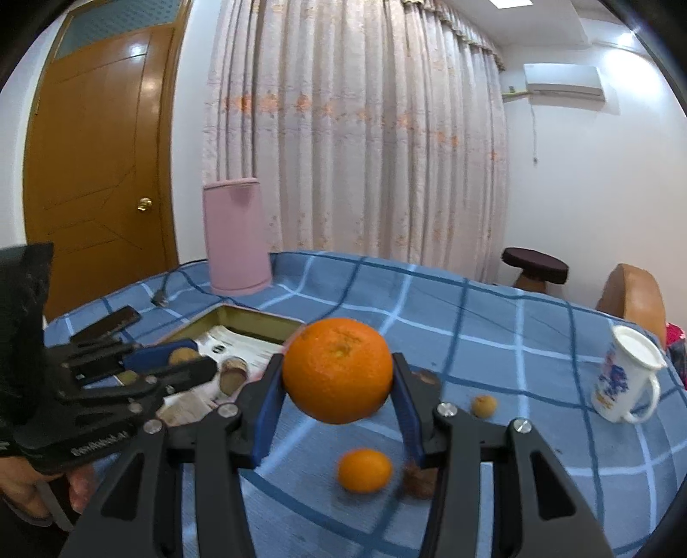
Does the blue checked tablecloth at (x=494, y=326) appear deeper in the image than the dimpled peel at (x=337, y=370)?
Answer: yes
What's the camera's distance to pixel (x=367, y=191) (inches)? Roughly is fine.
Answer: 53 inches
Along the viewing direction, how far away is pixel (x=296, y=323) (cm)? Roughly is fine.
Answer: 32 centimetres
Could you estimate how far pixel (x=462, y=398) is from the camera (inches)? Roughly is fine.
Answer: 10 inches
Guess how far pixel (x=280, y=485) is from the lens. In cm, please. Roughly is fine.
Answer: 16 centimetres
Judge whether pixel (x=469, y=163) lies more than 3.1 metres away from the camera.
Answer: no
